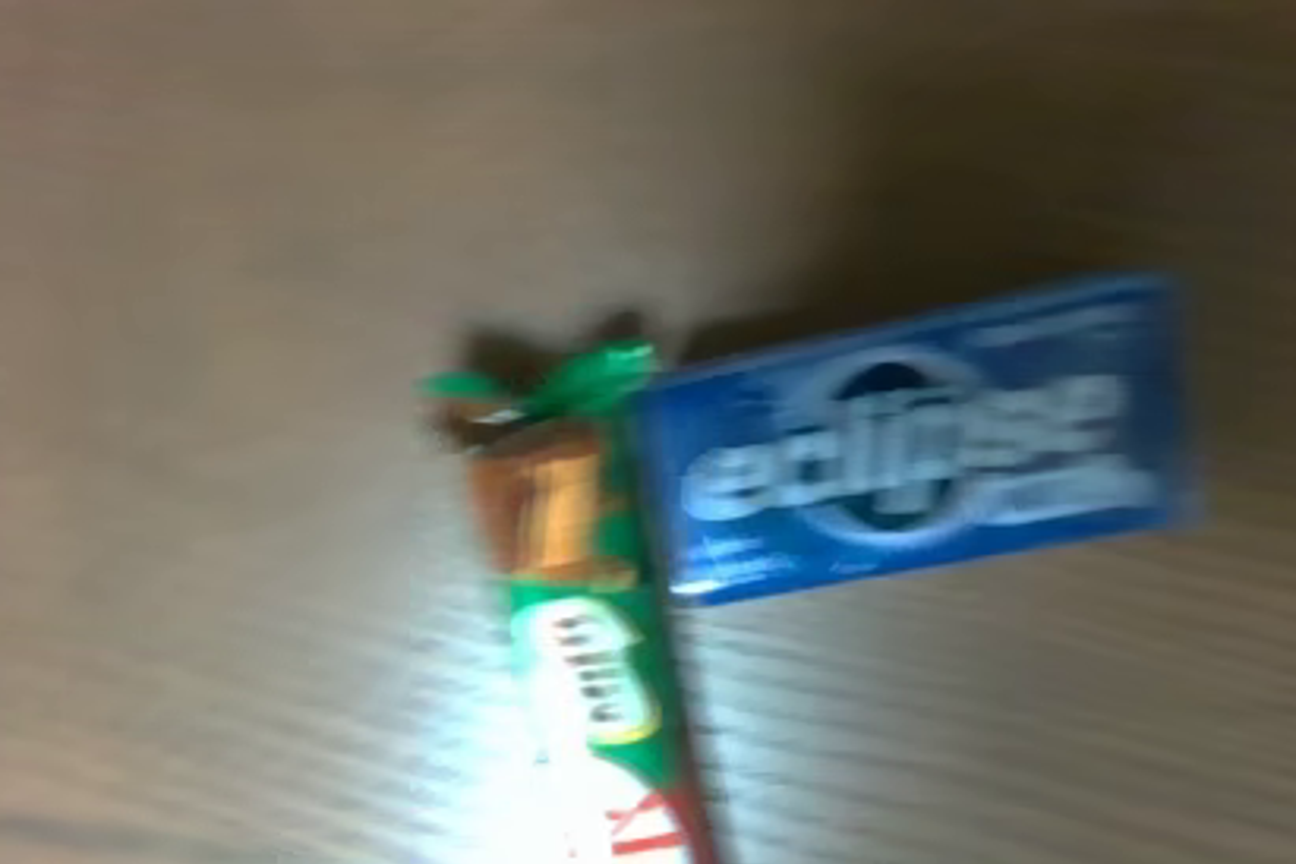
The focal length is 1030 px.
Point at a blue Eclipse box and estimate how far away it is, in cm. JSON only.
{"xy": [960, 436], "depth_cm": 15.4}
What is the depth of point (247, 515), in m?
0.201
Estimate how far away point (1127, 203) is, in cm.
16.3
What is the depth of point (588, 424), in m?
0.170
